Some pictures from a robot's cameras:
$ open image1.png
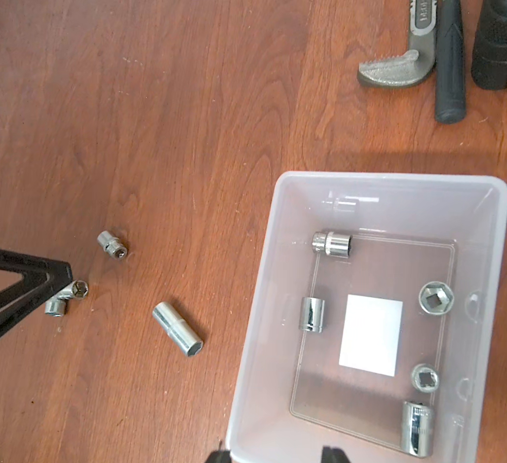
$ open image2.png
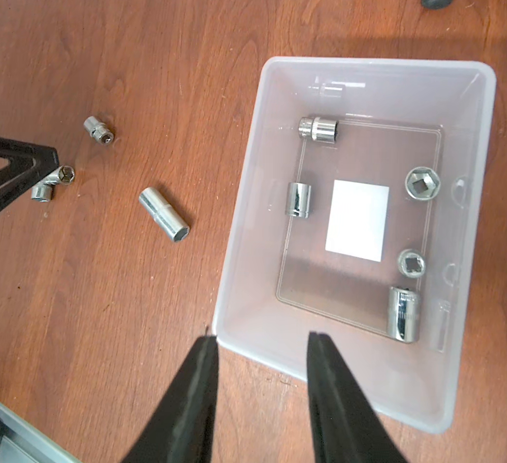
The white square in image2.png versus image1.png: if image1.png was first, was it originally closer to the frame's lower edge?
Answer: Yes
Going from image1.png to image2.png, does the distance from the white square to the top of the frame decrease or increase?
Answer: Decrease
